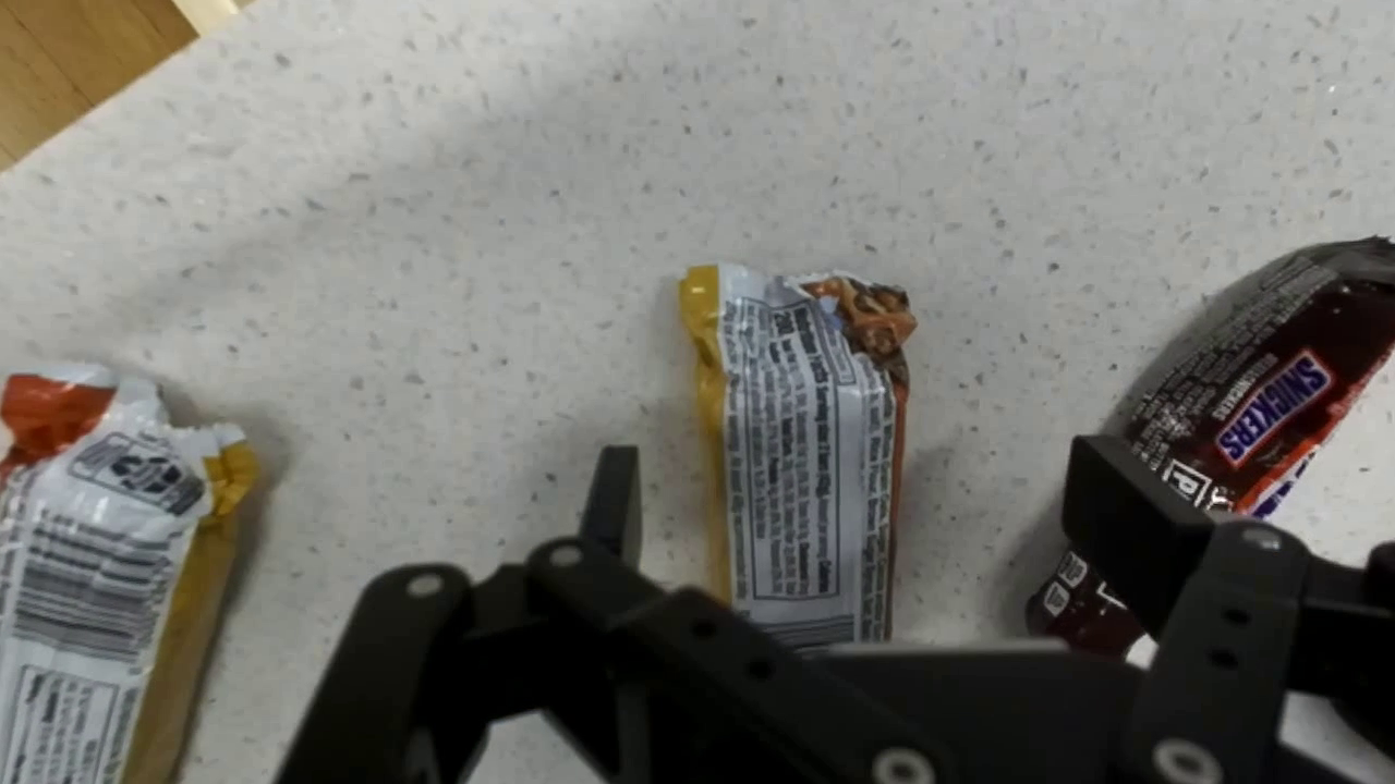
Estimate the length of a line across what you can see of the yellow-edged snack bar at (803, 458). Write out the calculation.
True span: about 4.2 cm
Endpoints: (707, 451), (902, 467)
Span in the image = sqrt((902 - 707)^2 + (467 - 451)^2) = 196 px
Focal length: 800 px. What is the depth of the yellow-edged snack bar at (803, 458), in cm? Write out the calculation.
Distance from the camera = focal length * true span / span in the image = 800 * 4.2 / 196 = 17.1 cm
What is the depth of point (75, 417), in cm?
15.9
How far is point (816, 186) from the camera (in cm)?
16.8
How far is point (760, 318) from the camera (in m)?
0.165
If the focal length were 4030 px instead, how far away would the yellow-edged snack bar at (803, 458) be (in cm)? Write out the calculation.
Distance from the camera = focal length * true span / span in the image = 4030 * 4.2 / 196 = 86.4 cm
